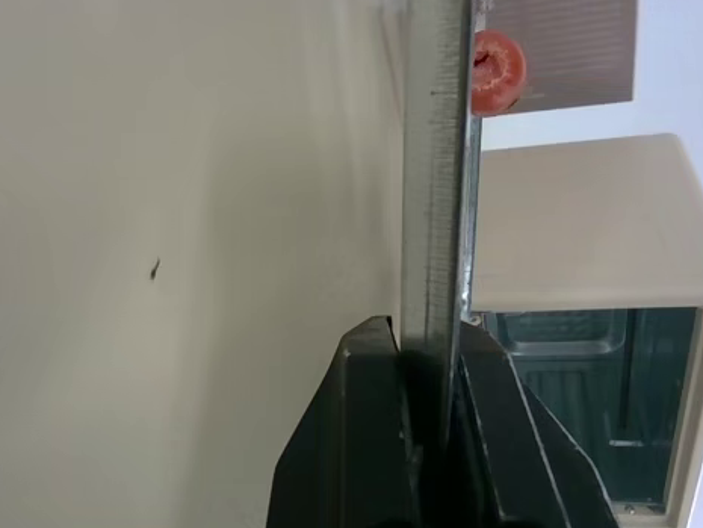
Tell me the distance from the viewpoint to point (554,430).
Around 6.5 cm.
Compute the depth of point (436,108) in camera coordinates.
6.5 cm from the camera.
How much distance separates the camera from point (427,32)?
6.4 cm.
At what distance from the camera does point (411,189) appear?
I'd estimate 6.8 cm.
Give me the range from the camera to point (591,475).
I'd estimate 6.2 cm.
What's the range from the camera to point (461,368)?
The camera is 7.1 cm from point (461,368).
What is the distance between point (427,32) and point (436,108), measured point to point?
Best guess: 0.8 cm.
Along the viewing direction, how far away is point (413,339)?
That's 7.1 cm.
